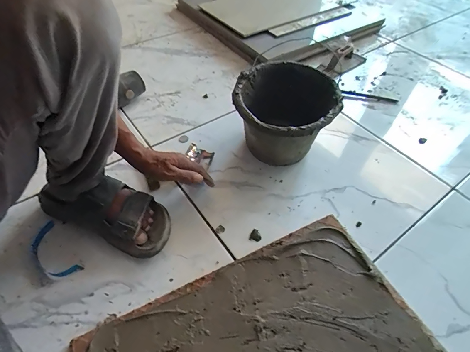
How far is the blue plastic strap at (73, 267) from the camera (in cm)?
50.4
